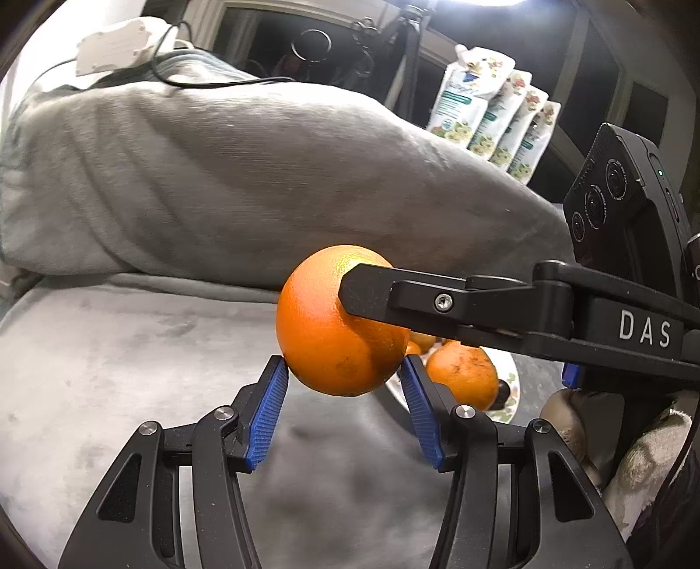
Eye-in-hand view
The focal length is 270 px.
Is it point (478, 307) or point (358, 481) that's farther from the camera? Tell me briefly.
I think point (358, 481).
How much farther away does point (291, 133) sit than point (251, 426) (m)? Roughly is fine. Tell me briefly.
Approximately 0.09m.
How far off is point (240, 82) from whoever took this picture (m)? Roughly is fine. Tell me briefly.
Depth: 0.14m.
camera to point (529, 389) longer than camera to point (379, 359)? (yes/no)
yes
